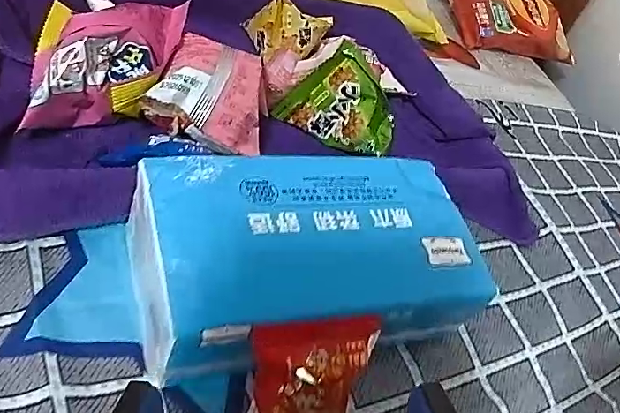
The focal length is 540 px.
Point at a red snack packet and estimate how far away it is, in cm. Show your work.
Location: (305, 389)
Edge pixels: (251, 378), (352, 400)
Size in pixels = sqrt((352 - 251)^2 + (400 - 378)^2) = 103 px
True size: about 4.1 cm
Distance = focal length * true size / size in pixels = 540 * 4.1 / 103 = 21.5 cm
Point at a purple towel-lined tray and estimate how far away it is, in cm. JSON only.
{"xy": [11, 182], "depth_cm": 21.8}
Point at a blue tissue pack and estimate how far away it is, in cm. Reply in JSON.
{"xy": [307, 252], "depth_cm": 21.6}
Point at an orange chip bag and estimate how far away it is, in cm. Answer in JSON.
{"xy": [506, 14], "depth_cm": 54.7}
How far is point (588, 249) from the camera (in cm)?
37.9
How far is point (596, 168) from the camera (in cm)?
46.5
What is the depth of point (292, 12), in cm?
34.0
